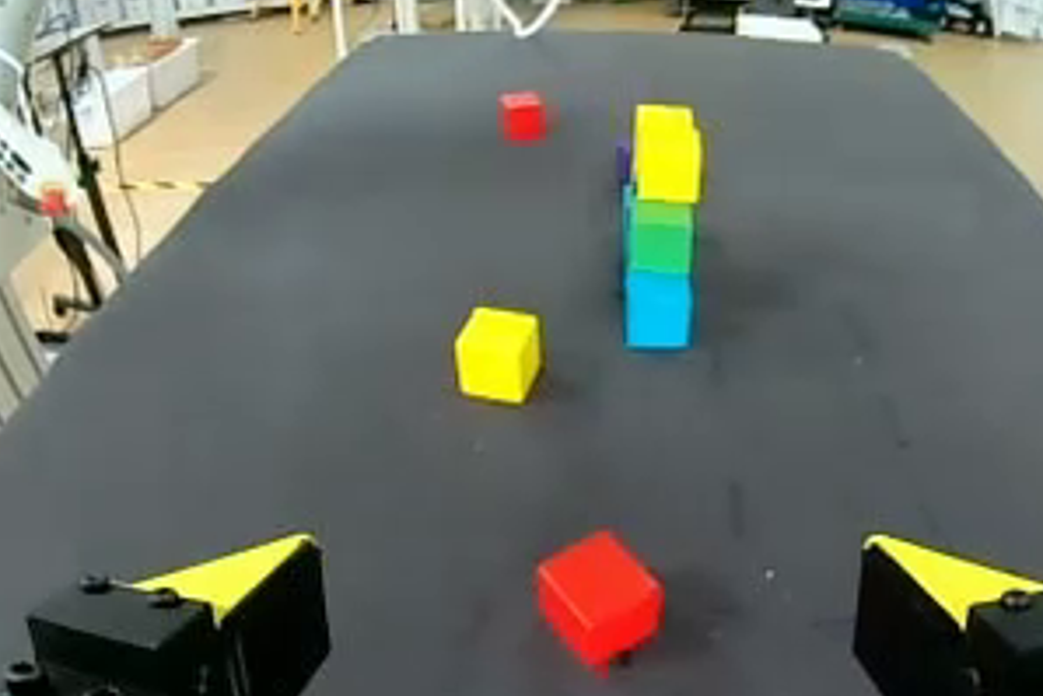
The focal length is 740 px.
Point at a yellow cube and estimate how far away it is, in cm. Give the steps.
Pixel: (498, 348)
Endpoints: (498, 309), (498, 400)
Apparent span = 400 − 309 = 91 px
True span ≈ 4.3 cm
Distance from the camera = focal length × true span ÷ apparent span = 740 × 4.3 ÷ 91 = 35.0 cm
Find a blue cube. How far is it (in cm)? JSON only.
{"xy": [659, 299], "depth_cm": 37.0}
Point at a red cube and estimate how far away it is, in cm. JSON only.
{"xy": [600, 592], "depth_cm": 22.8}
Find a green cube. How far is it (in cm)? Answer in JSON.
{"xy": [659, 229], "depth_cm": 36.6}
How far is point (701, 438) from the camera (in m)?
0.33
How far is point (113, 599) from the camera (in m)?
0.07
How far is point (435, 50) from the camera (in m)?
0.81
